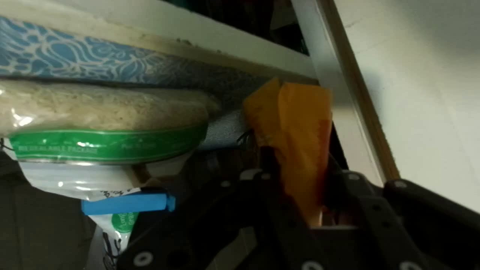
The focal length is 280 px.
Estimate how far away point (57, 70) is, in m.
0.124
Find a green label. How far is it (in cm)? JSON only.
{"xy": [54, 145], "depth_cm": 13.1}
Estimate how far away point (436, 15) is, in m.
0.179
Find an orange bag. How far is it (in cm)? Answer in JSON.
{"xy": [287, 107], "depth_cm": 14.5}
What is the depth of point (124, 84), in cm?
15.3
